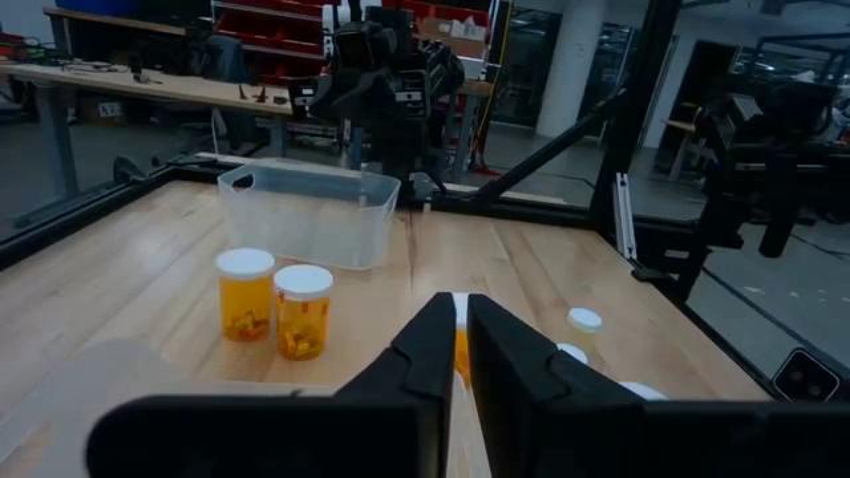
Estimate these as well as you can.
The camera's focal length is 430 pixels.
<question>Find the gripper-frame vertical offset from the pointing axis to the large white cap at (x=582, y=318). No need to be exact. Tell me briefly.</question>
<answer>You'd move 13 cm down.</answer>
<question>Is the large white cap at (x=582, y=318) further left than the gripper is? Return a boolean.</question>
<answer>false</answer>
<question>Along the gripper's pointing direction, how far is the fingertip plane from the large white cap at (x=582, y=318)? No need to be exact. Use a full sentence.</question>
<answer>In the gripper's forward direction, the gap from the tips to the large white cap at (x=582, y=318) measures 22 cm.</answer>
